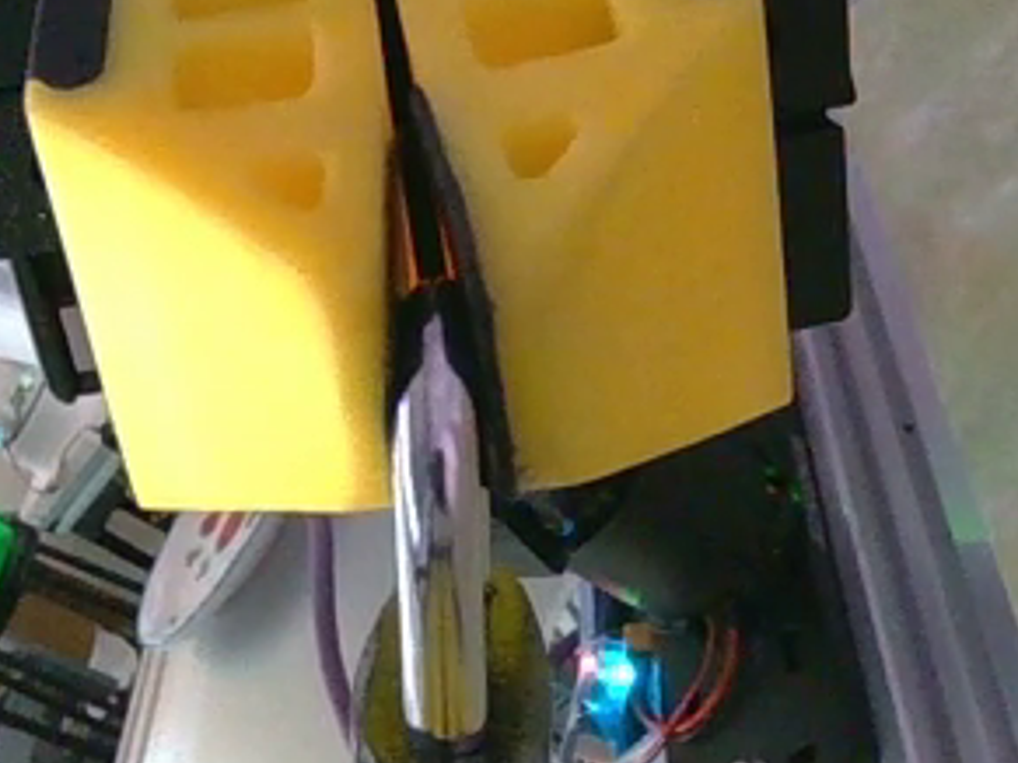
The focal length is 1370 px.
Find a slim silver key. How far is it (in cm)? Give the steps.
Location: (432, 554)
Edge pixels: (430, 323), (451, 743)
Apparent span = √((451 - 430)² + (743 - 323)²) = 421 px
Physical span ≈ 2.4 cm
Depth = focal length × physical span / apparent span = 1370 × 2.4 / 421 = 7.8 cm
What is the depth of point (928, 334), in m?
0.42
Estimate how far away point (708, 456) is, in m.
0.42
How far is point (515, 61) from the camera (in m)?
0.10
